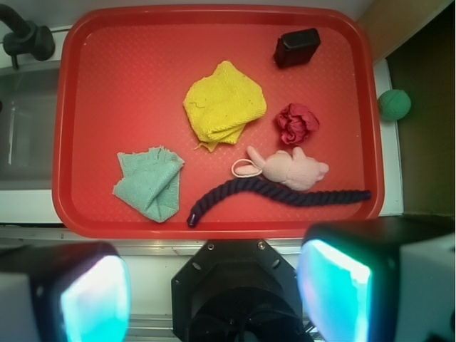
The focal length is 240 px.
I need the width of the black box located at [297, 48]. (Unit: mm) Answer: 56 millimetres
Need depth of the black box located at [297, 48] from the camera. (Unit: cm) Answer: 27.2 centimetres
